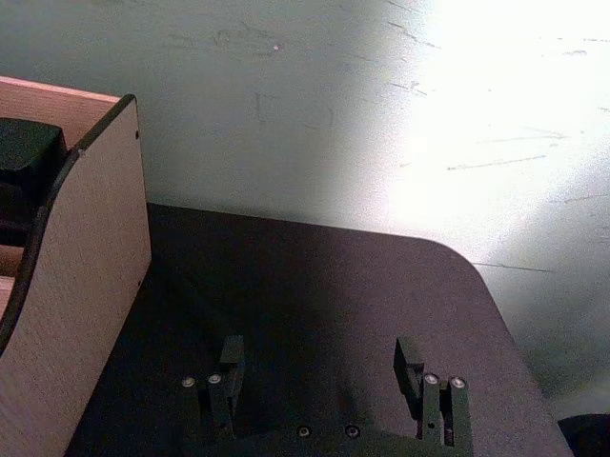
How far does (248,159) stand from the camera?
13.68 inches

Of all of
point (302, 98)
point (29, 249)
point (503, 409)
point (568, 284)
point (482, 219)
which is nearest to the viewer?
point (29, 249)

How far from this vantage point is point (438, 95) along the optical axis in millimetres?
312

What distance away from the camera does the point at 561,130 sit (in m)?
0.338

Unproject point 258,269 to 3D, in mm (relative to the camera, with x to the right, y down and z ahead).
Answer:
(-36, 34, 311)

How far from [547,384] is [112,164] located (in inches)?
31.58

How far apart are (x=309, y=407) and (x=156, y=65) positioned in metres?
0.271

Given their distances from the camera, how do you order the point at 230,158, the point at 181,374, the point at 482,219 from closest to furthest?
the point at 181,374 < the point at 230,158 < the point at 482,219

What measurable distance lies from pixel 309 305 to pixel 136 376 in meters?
0.129

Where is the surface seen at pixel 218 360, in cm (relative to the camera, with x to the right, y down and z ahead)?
(-5.5, 8.6, 24.5)

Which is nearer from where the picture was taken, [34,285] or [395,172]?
[34,285]

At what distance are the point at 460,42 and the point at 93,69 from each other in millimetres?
284

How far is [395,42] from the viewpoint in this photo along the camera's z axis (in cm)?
28.3

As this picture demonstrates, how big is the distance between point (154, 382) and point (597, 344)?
2.219ft

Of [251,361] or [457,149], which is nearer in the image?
[251,361]

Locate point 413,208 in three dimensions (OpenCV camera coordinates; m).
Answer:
(0.116, -0.021, 0.394)

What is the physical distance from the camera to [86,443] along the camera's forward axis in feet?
0.647

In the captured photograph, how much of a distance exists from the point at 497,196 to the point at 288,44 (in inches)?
10.18

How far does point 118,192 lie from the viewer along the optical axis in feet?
0.695

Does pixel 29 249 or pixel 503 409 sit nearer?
pixel 29 249

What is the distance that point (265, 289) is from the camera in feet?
0.975

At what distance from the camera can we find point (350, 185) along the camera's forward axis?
370 mm

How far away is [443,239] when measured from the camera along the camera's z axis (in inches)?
16.72
